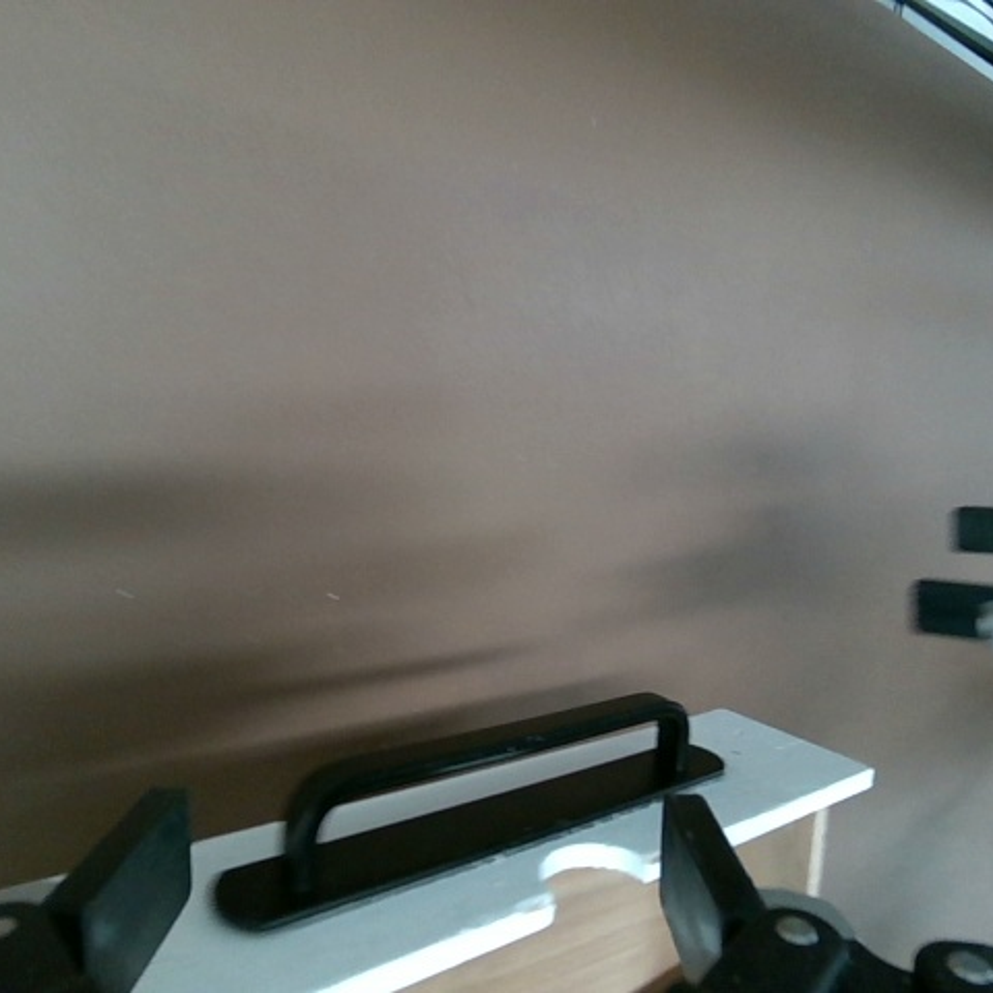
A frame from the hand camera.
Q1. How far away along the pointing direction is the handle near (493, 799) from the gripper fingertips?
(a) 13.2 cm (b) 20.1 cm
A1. a

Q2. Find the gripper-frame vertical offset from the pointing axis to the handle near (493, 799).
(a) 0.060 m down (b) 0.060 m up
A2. a

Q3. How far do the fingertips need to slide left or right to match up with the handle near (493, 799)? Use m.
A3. 0.016 m to the right

